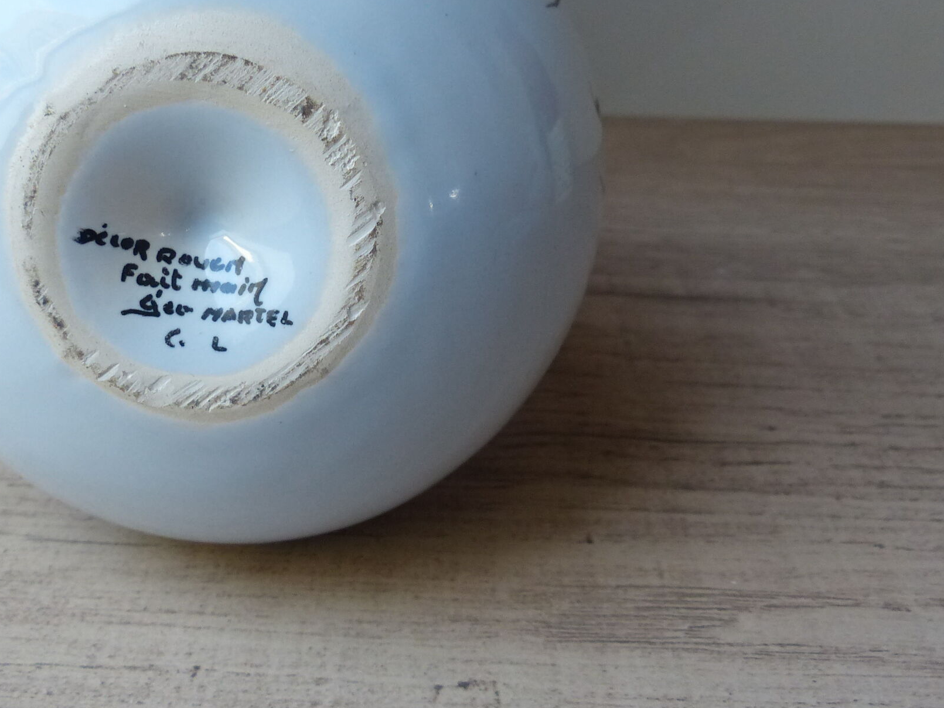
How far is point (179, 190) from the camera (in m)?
0.136
